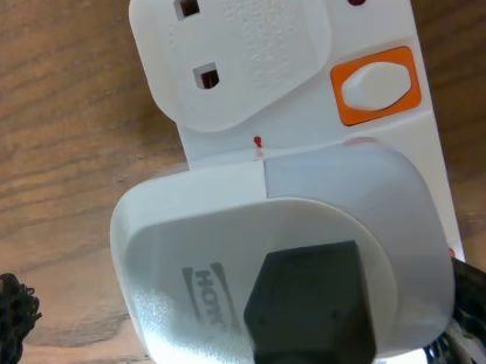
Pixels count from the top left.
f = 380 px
left/right shift for the white adapter at (273,27): Right 1.7 cm.
fingertip plane to the white adapter at (273,27): 2.5 cm.
